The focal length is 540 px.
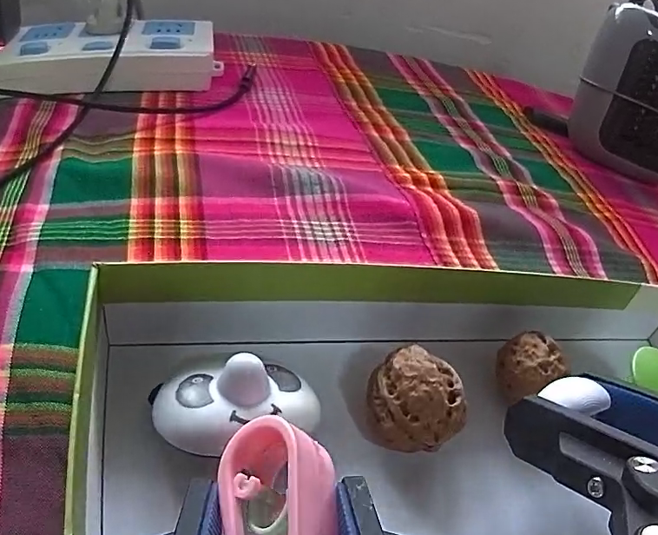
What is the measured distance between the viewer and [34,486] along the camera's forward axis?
0.119 meters

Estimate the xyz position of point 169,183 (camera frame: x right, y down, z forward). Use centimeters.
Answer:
(-6.8, -3.8, 22.5)

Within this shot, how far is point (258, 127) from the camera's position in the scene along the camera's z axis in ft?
0.932

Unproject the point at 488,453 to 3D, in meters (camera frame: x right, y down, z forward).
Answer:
(0.052, 0.058, 0.159)

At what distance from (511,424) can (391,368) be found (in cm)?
3.8

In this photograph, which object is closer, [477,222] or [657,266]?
[477,222]

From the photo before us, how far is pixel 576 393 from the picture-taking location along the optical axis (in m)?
0.137

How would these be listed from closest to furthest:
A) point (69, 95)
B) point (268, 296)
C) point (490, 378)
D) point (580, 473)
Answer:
point (580, 473) < point (268, 296) < point (490, 378) < point (69, 95)

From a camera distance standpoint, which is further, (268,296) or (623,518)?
(268,296)

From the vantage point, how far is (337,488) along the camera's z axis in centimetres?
10.6

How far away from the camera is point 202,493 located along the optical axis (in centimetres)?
10.2

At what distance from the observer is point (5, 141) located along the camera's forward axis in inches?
9.48

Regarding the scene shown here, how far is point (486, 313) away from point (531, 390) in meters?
0.033

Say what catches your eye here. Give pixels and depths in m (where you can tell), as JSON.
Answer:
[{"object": "pink-and-green plaid cloth", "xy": [242, 185], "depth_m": 0.235}, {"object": "knob", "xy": [235, 408]}]

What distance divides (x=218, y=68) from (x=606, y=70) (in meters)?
0.273

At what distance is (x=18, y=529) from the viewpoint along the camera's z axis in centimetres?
10.9

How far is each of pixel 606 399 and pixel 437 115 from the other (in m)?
0.262

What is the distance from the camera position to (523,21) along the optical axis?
20.77 inches
